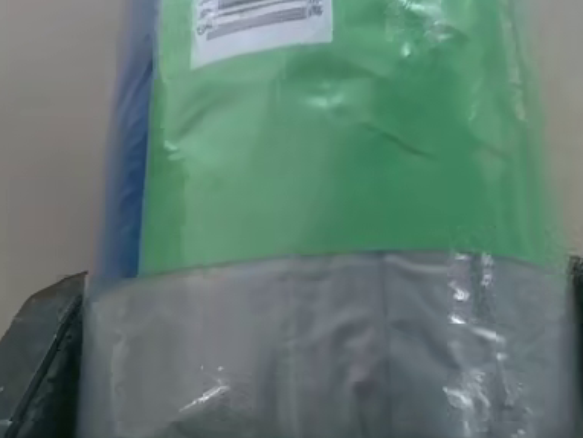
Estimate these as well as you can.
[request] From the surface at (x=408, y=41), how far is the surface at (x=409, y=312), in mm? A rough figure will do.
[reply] ~30 millimeters
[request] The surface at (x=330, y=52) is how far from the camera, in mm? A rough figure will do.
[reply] ~68 millimeters
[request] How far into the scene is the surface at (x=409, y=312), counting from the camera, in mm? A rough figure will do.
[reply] ~64 millimeters
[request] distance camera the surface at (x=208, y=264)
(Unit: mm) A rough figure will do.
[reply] ~67 millimeters
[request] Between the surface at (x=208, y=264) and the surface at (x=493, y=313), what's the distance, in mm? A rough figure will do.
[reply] ~31 millimeters
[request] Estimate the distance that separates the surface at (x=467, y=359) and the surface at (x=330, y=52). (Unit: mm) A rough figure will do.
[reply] ~37 millimeters
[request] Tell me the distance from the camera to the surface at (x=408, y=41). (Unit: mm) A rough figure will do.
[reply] ~69 millimeters
